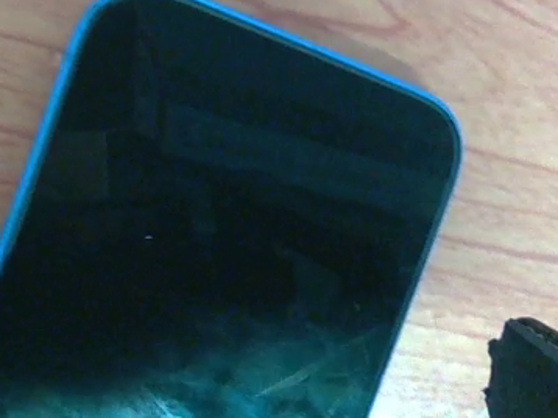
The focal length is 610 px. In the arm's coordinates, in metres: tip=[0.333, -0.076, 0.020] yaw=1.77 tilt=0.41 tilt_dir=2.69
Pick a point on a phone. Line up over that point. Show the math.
Phone: at (233, 198)
Spot straight below the gripper: (192, 338)
Error right in the picture ≈ 0.007 m
Error up in the picture ≈ 0.023 m
Picture right, in the arm's axes = (cos(yaw), sin(yaw)) = (cos(1.77), sin(1.77)) = (-0.198, 0.980)
Picture up, in the arm's axes = (-sin(yaw), cos(yaw)) = (-0.980, -0.198)
Move = error right × picture right + error up × picture up = 0.007 × (-0.198, 0.980) + 0.023 × (-0.980, -0.198) = (-0.024, 0.002) m
New position = tip + move = (0.333, -0.076) + (-0.024, 0.002) = (0.309, -0.074) m
Length of the move = √((-0.024)² + 0.002²) = 0.024 m
Lined up to begin with (within 0.02 m)? 0.024 ≥ 0.02, so no
